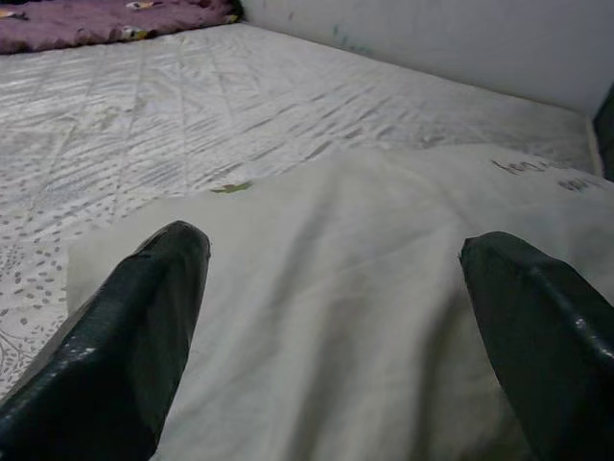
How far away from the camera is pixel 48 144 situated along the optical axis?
64.6 centimetres

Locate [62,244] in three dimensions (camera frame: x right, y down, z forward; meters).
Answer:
(-0.295, 0.021, 0.469)

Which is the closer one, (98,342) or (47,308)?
(98,342)

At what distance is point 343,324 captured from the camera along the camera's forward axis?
22.2 centimetres

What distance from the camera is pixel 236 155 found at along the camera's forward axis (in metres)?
0.694

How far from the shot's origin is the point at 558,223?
0.328m

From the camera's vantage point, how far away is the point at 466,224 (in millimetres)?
298

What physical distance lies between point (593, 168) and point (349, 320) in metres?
0.873

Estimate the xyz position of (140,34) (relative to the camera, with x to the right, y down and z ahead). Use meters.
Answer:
(-0.522, -0.602, 1.214)

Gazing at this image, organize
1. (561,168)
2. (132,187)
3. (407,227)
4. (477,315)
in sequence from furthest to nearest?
(132,187), (561,168), (407,227), (477,315)

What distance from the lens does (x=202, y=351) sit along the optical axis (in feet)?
0.700

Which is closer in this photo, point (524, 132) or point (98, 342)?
point (98, 342)

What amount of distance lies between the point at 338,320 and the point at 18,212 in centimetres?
48.6

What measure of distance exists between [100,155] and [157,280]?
0.663 m

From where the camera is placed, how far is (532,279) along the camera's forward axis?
0.073 meters

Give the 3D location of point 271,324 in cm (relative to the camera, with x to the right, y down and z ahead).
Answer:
(-2.0, 5.5, 22.0)

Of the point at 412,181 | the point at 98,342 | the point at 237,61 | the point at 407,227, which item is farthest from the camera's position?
the point at 237,61

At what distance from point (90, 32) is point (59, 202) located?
833mm

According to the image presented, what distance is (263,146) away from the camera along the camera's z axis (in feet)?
2.410

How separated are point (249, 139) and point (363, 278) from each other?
1.829ft

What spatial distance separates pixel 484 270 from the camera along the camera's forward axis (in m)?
0.093

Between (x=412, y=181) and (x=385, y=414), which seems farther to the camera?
(x=412, y=181)

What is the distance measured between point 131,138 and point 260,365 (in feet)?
2.025
